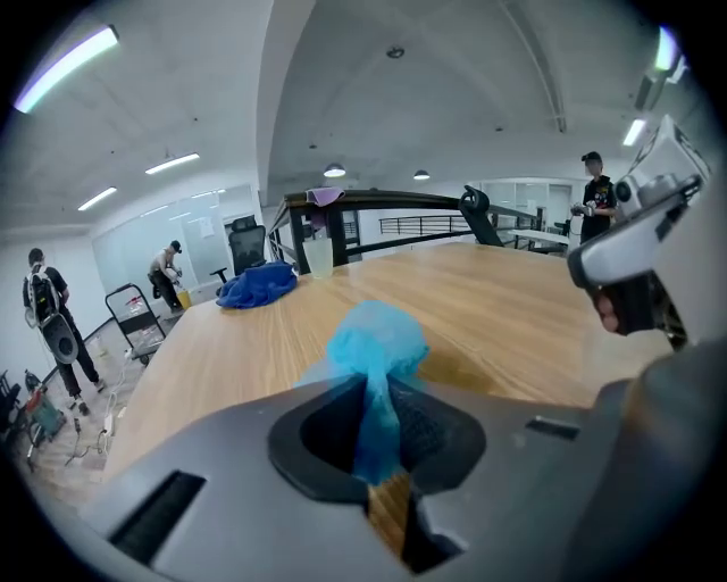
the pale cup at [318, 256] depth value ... 42.6 cm
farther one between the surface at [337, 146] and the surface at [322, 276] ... the surface at [337, 146]
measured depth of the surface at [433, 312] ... 24.6 cm
